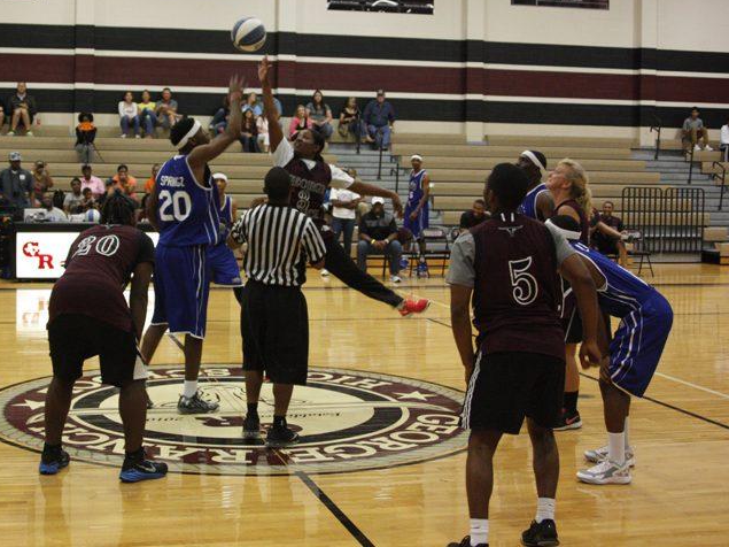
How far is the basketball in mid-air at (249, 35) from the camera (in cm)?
820.3
